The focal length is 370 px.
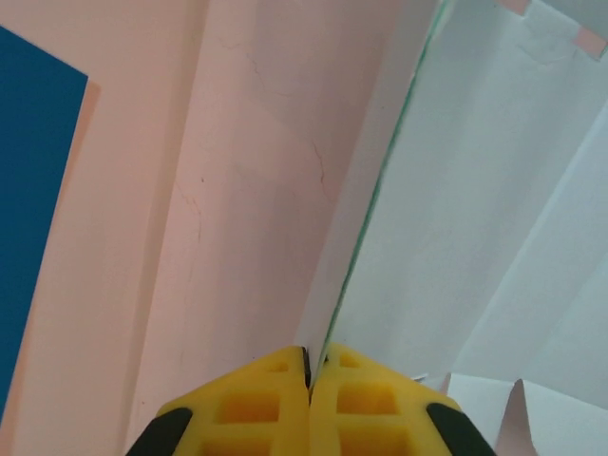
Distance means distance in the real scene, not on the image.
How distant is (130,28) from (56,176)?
21.9 cm

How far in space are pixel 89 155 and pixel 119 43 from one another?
151 millimetres

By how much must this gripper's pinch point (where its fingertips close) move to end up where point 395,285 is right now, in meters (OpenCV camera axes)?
(0.035, -0.012, 0.056)

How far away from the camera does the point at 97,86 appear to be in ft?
1.409

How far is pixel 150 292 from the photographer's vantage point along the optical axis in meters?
0.462

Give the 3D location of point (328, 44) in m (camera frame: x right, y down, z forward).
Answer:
(0.026, -0.202, 0.409)

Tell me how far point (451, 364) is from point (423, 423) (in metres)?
0.108

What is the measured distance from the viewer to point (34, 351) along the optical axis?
362 mm

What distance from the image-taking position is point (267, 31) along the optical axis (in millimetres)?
469

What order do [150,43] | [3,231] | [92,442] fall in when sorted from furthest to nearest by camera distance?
[150,43]
[92,442]
[3,231]

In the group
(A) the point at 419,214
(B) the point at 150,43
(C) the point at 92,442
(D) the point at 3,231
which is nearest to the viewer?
(A) the point at 419,214

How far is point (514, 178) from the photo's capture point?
0.138 metres

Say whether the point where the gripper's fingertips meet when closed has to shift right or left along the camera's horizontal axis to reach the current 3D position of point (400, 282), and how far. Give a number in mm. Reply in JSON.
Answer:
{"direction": "right", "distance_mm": 37}

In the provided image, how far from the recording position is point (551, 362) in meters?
0.147

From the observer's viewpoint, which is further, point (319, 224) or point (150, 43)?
point (150, 43)

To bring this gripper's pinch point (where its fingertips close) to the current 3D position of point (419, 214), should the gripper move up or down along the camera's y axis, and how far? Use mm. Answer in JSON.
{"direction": "up", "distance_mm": 40}

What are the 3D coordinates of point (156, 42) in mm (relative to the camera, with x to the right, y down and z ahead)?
(-200, -250, 500)

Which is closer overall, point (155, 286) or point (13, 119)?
point (13, 119)

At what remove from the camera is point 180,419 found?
0.060m

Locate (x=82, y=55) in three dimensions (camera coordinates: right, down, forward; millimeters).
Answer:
(-251, -194, 417)

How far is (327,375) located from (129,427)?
45.7cm

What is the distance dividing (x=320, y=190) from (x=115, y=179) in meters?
0.253

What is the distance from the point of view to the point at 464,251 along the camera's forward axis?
0.145 metres

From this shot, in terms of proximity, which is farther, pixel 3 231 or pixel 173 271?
pixel 173 271

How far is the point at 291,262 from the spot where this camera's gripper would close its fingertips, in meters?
0.272

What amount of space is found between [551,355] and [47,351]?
42.7 cm

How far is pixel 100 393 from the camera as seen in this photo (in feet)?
1.353
